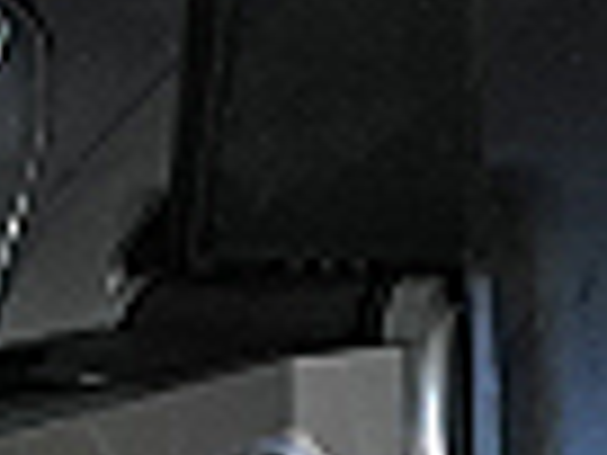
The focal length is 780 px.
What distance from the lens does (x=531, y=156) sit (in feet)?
1.349

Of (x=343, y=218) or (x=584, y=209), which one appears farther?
(x=343, y=218)

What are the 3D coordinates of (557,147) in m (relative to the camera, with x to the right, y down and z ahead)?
(0.128, -0.041, 0.408)

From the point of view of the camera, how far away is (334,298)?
14.20 inches

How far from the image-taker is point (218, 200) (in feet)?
1.651

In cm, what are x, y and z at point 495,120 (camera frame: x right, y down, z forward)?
(10.0, -5.7, 42.1)

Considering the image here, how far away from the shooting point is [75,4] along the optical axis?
0.544 metres

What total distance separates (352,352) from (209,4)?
321mm

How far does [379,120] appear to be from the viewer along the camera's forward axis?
1.568ft

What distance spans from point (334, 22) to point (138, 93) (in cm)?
13.8

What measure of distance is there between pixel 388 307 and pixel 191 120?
0.219 metres

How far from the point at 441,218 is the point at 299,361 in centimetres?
20.9

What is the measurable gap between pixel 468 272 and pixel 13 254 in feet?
1.038

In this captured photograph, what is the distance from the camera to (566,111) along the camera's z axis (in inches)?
16.11

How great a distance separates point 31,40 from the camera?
0.549 m

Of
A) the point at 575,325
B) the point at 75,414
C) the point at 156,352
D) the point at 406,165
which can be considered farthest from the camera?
the point at 406,165

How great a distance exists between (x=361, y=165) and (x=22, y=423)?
1.115 feet

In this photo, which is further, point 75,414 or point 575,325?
point 575,325

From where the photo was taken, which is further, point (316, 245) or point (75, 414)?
point (316, 245)

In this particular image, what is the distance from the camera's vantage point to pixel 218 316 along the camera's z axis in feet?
1.209

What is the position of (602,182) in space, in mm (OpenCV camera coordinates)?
(146, -22, 398)

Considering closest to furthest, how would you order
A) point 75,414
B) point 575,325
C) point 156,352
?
point 75,414, point 156,352, point 575,325

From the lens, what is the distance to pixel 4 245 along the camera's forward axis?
1.734 feet
